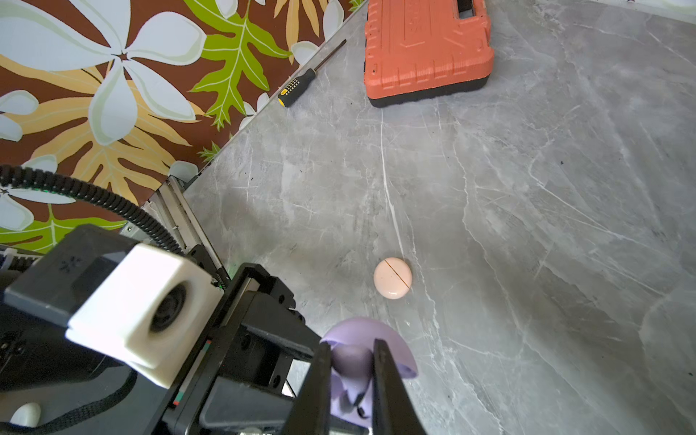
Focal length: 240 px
fingertips—the orange moulded plastic tool case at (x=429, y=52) distance? Round it. Spell it out.

forty-two centimetres

